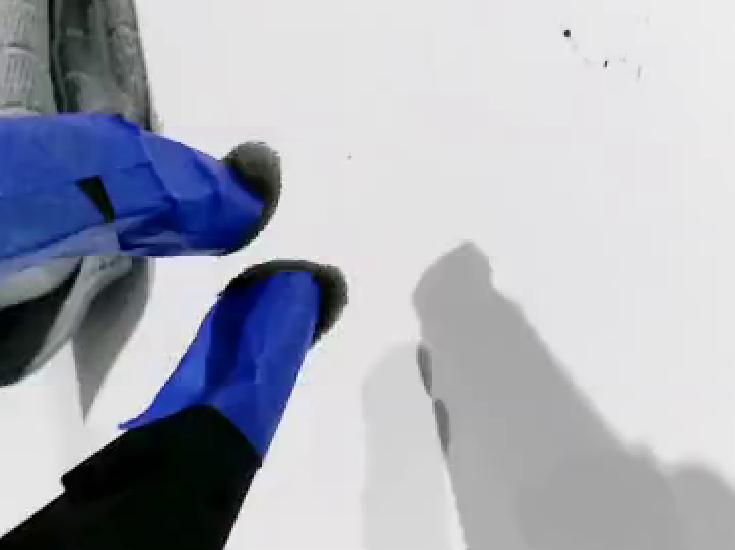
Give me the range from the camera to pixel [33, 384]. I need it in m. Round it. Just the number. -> 0.39
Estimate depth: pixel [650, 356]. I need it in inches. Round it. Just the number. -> 5
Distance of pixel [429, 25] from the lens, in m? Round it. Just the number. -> 0.17
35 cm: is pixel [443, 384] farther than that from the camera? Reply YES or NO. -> NO.
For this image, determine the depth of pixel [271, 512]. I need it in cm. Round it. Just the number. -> 20
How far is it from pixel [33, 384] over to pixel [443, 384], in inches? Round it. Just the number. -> 11
